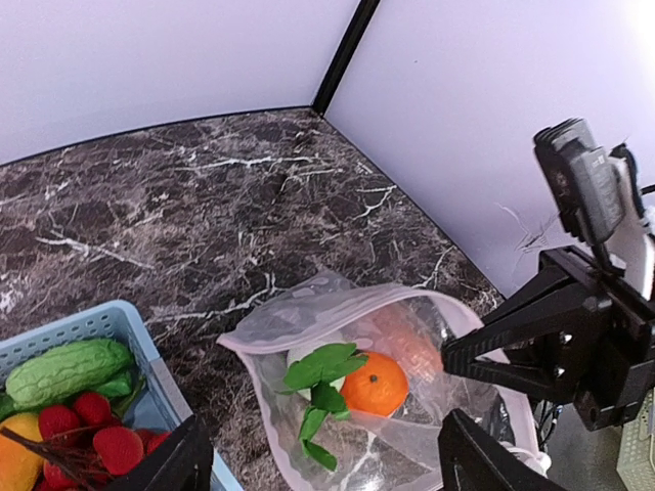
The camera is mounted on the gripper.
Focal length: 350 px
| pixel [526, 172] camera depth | 586 millimetres. |
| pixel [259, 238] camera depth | 490 millimetres. |
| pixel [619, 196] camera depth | 113 millimetres. |
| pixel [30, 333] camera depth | 216 millimetres. |
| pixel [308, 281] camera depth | 475 millimetres. |
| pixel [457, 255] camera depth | 652 millimetres. |
